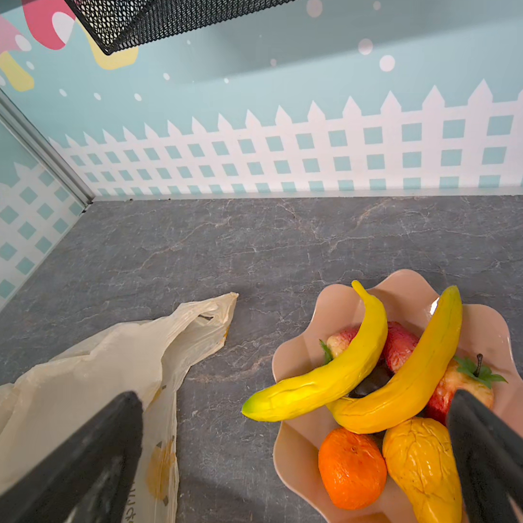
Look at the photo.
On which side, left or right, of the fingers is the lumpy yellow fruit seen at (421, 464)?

right

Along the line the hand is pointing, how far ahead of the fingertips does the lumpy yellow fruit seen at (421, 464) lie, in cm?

10

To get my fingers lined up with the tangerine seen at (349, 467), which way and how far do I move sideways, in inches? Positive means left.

-2

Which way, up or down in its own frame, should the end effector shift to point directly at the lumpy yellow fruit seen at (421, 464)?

down

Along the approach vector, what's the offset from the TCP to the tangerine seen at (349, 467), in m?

0.10

